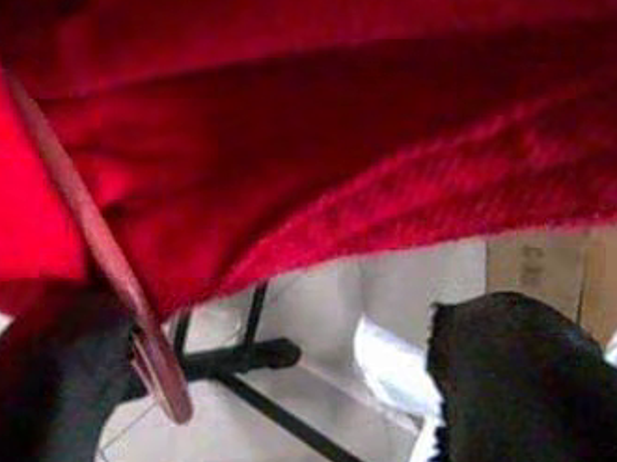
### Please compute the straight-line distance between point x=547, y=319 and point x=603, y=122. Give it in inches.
roughly 1.0 in

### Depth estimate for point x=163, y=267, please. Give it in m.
roughly 0.109 m

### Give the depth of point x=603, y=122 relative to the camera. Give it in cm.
roughly 7.5 cm

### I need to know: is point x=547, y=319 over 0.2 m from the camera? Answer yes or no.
no

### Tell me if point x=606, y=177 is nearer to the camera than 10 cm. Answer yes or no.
yes

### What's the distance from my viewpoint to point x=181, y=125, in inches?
roughly 4.1 in

